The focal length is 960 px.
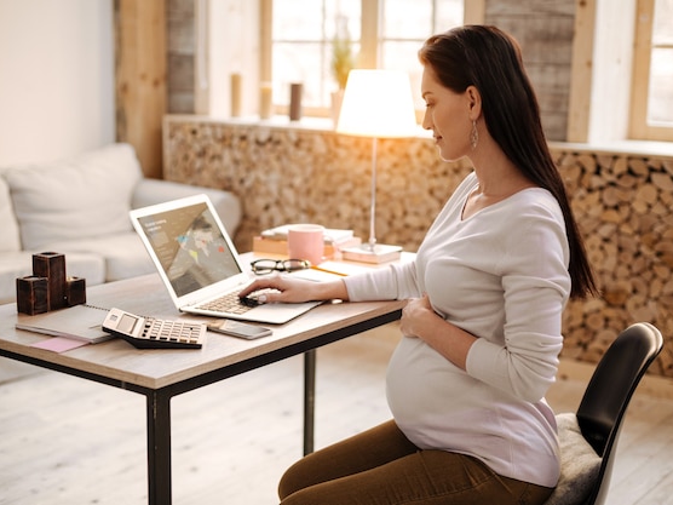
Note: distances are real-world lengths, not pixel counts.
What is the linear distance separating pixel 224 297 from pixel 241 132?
251cm

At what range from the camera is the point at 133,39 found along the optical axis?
491 centimetres

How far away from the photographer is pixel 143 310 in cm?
223

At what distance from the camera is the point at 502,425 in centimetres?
174

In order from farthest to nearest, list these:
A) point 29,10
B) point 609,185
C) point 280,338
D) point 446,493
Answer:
1. point 29,10
2. point 609,185
3. point 280,338
4. point 446,493

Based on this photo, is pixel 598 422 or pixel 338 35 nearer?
pixel 598 422

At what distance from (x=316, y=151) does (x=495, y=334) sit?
2771 mm

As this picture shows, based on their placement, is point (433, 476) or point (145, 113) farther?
point (145, 113)

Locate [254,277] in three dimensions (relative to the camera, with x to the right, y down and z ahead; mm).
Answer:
(-216, 67, 2538)

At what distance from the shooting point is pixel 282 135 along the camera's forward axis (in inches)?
179

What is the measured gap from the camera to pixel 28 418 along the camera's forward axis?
11.3ft

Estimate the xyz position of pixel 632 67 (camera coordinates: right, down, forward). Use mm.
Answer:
(1224, -766, 3972)

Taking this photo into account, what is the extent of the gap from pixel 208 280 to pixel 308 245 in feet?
1.55

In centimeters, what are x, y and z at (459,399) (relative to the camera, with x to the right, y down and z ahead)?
(23, 27, 177)

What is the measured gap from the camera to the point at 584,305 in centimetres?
383

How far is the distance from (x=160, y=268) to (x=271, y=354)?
0.36 meters

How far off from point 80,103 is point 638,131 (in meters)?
2.73

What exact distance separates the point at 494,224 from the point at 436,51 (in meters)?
0.35

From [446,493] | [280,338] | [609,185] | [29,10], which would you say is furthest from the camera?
[29,10]

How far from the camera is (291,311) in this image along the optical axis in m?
2.19

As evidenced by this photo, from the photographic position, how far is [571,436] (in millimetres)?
1906

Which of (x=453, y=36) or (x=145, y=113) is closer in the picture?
(x=453, y=36)

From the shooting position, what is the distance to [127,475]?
3.00 meters
